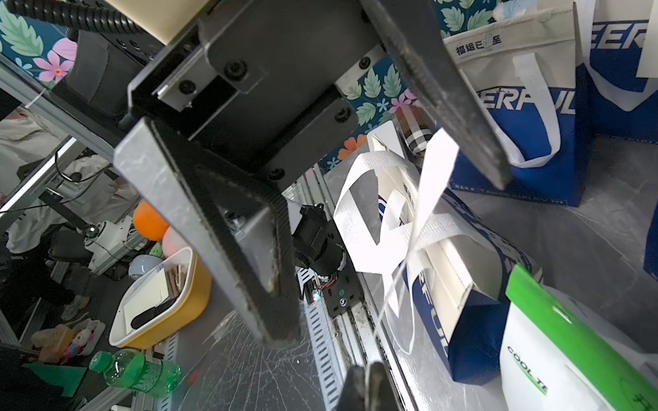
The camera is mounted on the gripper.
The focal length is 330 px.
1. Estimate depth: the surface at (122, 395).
~30.9 in
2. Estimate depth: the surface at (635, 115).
~15.1 in
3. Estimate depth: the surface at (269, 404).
~22.2 in
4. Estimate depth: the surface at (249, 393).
~23.8 in
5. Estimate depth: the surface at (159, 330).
~31.8 in
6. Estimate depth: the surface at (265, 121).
~5.5 in
